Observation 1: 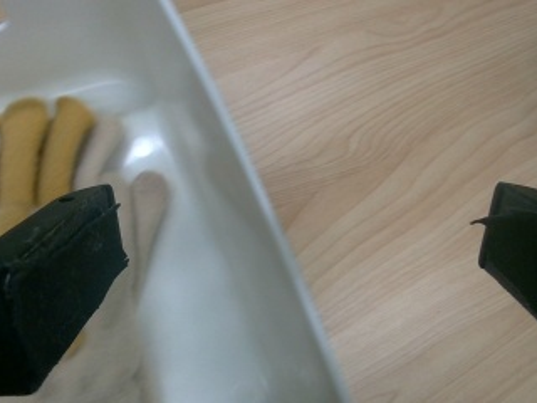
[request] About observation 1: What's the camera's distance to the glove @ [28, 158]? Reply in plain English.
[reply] Depth: 0.198m.
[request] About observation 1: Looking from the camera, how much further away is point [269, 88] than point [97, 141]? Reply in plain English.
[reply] 0.035m behind.
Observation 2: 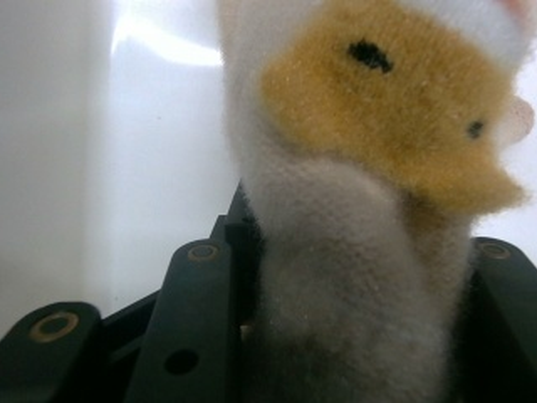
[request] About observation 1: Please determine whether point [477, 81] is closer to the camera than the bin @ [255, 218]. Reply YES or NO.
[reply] NO.
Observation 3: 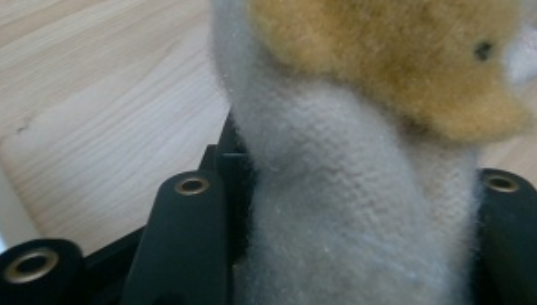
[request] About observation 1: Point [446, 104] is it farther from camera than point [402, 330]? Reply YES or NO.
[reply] YES.
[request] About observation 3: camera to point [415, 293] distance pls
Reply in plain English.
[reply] It's roughly 0.063m from the lens.
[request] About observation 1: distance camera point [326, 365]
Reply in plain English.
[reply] Maybe 0.214m.
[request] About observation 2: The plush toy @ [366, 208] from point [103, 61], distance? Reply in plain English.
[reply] They're about 0.121m apart.
